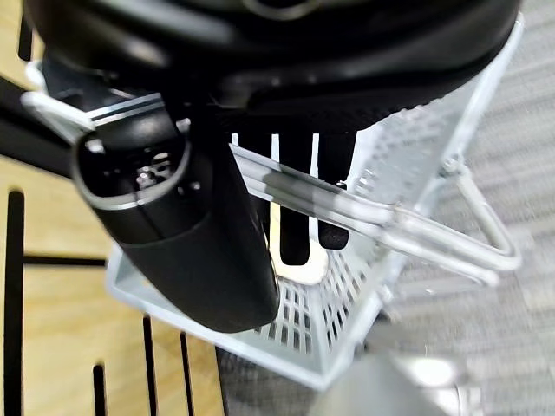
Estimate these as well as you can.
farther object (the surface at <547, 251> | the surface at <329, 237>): the surface at <547, 251>
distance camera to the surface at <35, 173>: 32.5 cm
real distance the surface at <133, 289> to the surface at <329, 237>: 24.9 cm
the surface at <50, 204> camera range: 33.4 cm
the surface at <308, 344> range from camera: 32.1 cm
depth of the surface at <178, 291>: 7.2 cm
